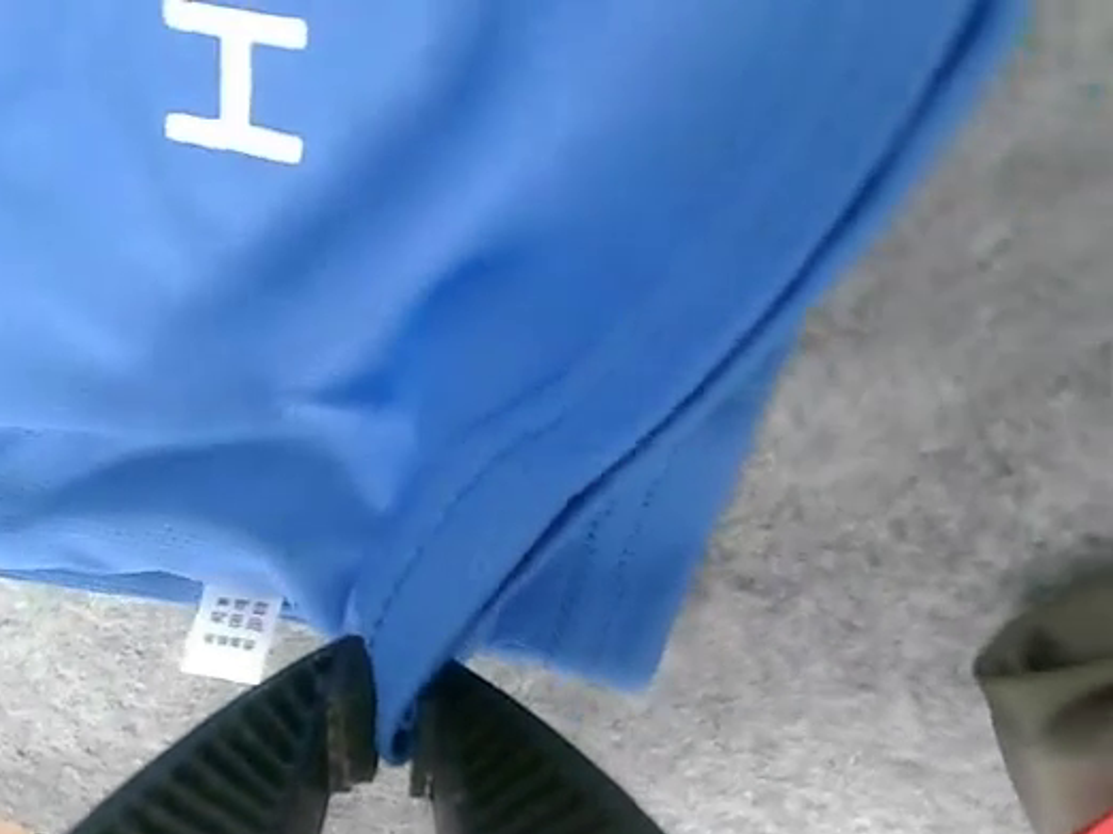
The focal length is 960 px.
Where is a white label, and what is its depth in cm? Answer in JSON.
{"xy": [239, 628], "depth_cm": 18.9}
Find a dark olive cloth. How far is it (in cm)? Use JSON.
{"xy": [1052, 660], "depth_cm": 15.6}
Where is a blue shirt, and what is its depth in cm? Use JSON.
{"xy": [389, 323], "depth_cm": 14.1}
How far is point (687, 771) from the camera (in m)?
0.208
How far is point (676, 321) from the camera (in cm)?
13.3
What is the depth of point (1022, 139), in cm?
12.7
